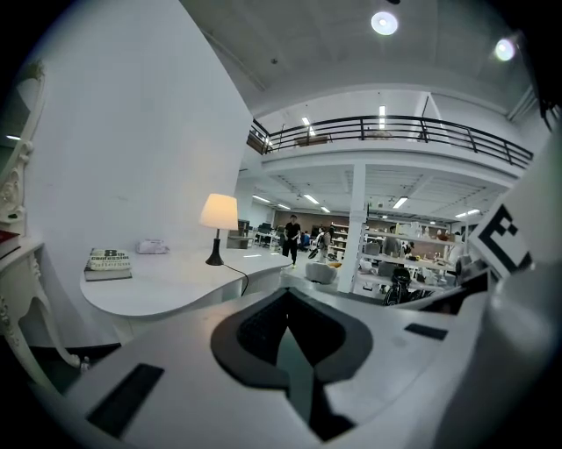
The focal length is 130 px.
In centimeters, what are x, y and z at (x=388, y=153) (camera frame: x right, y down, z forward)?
(189.8, -129.5, 184.1)

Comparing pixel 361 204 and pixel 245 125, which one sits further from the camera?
pixel 361 204

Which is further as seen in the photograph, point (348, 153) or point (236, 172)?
point (348, 153)

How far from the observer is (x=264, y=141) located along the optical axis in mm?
3447

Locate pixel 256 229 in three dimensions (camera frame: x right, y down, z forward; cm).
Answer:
(-104.1, 18.2, 523.3)

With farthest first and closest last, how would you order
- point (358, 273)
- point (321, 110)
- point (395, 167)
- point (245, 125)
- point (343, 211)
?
point (343, 211) > point (321, 110) > point (358, 273) > point (395, 167) > point (245, 125)

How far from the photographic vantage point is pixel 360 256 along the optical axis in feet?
6.83

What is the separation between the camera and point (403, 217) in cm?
214.3

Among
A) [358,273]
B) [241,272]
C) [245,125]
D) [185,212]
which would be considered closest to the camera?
[241,272]

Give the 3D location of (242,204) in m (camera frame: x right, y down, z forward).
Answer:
(-1.361, -0.682, 4.370)

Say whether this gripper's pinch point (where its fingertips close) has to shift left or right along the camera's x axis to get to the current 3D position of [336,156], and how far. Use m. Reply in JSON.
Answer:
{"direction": "right", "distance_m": 1.057}

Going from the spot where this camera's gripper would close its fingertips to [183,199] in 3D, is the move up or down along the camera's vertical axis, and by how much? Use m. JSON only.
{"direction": "up", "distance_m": 0.219}

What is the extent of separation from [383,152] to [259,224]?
180.76 inches

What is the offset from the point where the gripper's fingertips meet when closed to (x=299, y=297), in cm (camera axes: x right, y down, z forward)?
(0.4, 0.2, -1.7)

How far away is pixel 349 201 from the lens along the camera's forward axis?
4.30m

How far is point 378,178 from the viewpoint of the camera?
2.67m

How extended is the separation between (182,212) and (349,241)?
2320 mm

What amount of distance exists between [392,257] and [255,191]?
453.8 cm

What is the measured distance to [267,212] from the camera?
17.637ft

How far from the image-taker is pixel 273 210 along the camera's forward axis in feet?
17.61

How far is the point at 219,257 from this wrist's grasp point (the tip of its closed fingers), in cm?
68.0

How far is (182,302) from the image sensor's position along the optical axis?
0.948 feet

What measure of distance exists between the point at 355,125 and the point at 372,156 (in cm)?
101.1

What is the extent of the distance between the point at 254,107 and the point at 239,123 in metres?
3.99

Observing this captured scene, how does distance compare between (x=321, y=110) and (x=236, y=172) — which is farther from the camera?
(x=321, y=110)

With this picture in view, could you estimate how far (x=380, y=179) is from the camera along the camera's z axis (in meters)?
2.67

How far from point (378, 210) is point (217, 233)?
259.6 cm
